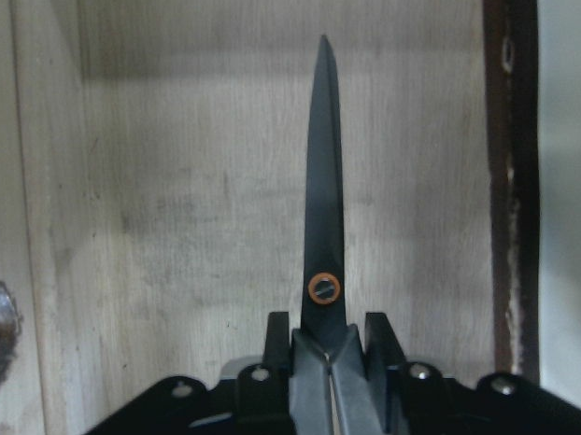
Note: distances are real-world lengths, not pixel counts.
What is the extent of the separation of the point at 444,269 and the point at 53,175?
0.189m

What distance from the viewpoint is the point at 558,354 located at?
0.199 meters

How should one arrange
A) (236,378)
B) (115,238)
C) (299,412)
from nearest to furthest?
(236,378), (299,412), (115,238)

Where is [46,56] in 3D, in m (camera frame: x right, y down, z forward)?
(-0.100, -0.066, 0.177)

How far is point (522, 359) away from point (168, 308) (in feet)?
0.598

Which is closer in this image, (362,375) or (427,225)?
(362,375)

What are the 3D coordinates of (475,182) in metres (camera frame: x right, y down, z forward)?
(0.095, -0.018, 0.220)

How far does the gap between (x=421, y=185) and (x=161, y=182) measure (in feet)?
0.427

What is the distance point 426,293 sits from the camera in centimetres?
22.4

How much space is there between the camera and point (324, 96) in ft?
0.515

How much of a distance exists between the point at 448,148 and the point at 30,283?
198 mm

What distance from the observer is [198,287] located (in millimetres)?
216

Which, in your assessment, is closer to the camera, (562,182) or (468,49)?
(562,182)

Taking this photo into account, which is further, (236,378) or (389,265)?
(389,265)

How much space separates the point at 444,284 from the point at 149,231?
0.152 metres

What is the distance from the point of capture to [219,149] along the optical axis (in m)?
0.212

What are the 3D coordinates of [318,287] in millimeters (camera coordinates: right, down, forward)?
(10, 24, 149)

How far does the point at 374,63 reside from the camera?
213mm

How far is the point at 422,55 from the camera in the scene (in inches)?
8.42

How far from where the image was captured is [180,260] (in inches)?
8.46

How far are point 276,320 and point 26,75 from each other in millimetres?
134

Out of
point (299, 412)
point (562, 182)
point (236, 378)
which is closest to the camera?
point (236, 378)

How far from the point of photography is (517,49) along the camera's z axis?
20.5cm
